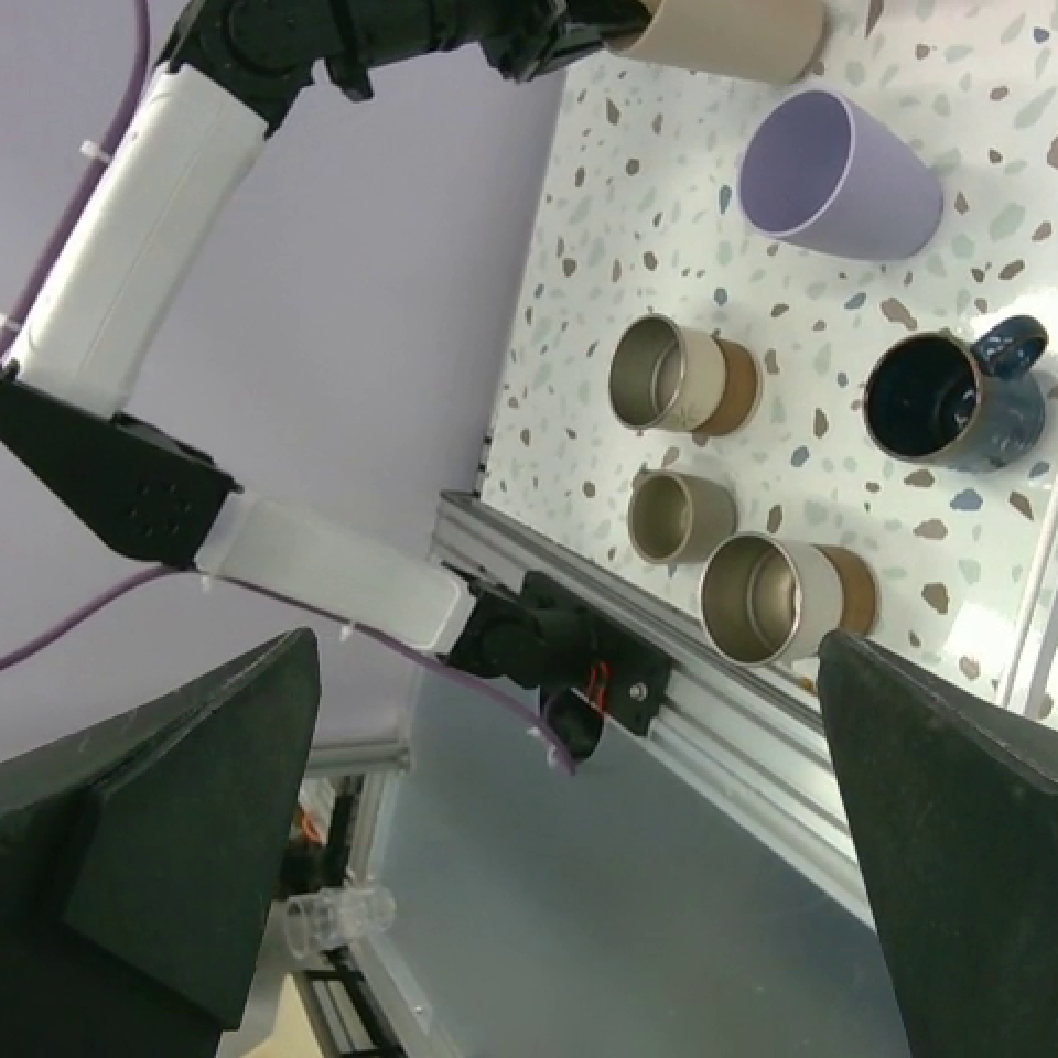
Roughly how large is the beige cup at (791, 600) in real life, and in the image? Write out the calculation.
Actual span ≈ 10.3 cm
Endpoints: (702, 600), (876, 600)
Span in pixels = 876 - 702 = 174 px
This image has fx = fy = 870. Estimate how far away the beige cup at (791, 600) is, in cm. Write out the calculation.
Distance = focal length × actual span / span in pixels = 870 × 10.3 / 174 = 51.5 cm
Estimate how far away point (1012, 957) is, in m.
0.080
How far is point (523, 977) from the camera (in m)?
0.784
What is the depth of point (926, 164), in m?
0.512
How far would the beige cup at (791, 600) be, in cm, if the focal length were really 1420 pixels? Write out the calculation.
Distance = focal length × actual span / span in pixels = 1420 × 10.3 / 174 = 84.1 cm
